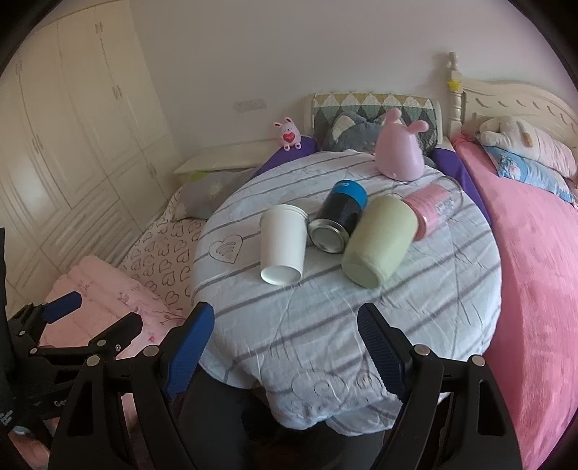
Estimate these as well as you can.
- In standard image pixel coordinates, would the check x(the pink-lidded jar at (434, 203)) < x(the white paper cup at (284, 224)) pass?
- No.
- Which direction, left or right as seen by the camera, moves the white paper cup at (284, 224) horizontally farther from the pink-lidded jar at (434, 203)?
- Left.
